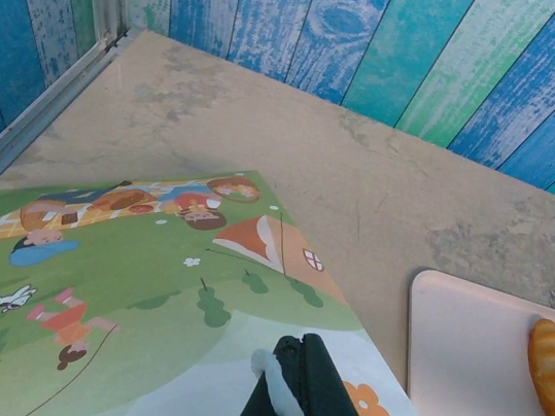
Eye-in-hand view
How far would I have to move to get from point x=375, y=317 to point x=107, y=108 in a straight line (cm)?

About 39.7 centimetres apart.

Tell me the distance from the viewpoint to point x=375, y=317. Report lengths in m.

Point x=375, y=317 sits about 0.419 metres away.

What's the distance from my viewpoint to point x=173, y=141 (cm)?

It's 49.2 centimetres away.

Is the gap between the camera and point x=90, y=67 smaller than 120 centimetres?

yep

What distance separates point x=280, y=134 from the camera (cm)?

Around 54.6 centimetres.

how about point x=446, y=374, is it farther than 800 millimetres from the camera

nope

